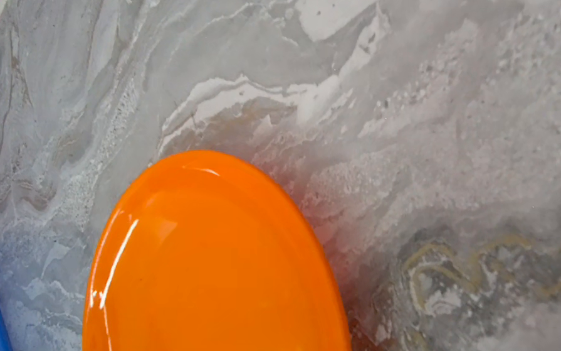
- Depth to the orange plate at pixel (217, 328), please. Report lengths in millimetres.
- The orange plate at pixel (217, 328) sits about 169 mm away.
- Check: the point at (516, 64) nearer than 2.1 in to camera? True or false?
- false
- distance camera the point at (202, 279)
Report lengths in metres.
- 0.176 m.
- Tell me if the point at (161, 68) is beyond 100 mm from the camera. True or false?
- true
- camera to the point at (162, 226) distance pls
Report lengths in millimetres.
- Roughly 189 mm.
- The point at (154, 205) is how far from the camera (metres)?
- Close to 0.189 m.
